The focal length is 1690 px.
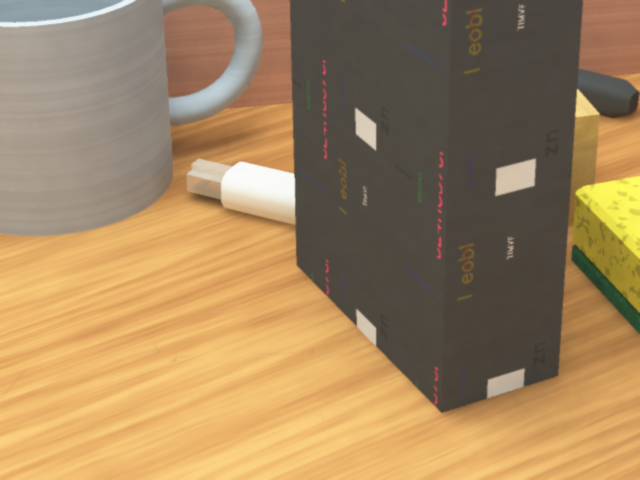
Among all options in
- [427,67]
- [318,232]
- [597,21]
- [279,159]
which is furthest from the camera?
[597,21]

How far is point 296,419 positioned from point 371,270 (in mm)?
51

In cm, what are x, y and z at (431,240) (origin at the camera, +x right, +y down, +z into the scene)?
(3.0, 0.0, 45.2)

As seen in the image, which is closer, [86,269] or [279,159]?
[86,269]

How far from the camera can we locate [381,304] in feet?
1.610

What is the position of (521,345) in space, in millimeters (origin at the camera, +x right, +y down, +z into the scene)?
(57, 30, 474)

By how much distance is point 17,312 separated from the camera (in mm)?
522

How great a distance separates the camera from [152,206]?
0.581m

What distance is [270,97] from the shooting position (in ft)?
2.128

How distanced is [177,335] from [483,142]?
0.125 meters

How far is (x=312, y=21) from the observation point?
1.598 feet

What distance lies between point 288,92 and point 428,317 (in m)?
0.204

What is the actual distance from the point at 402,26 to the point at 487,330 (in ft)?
0.291

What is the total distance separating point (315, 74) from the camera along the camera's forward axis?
1.621ft

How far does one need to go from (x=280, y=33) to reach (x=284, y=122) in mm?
33

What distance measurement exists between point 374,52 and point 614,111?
0.199 metres

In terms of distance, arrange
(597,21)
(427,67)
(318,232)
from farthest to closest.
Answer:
(597,21), (318,232), (427,67)

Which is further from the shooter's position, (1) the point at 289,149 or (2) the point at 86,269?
(1) the point at 289,149

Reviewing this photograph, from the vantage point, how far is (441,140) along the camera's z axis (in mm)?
433

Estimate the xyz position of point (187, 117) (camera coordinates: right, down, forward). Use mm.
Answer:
(-47, -44, 601)

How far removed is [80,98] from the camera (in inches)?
21.39

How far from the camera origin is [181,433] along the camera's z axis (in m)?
0.467
